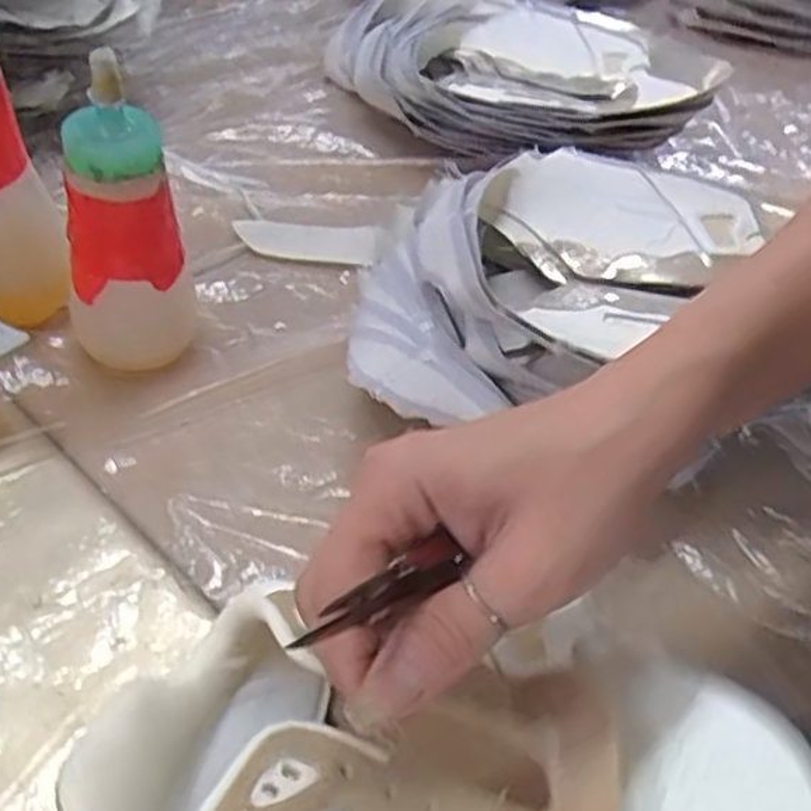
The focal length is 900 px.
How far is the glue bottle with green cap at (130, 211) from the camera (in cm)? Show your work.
Edge pixels: (110, 48), (126, 371)
Real span ≈ 16.3 cm
Span in the image = sqrt((126 - 110)^2 + (371 - 48)^2) = 323 px
Depth = focal length * real span / span in the image = 900 * 16.3 / 323 = 45.4 cm
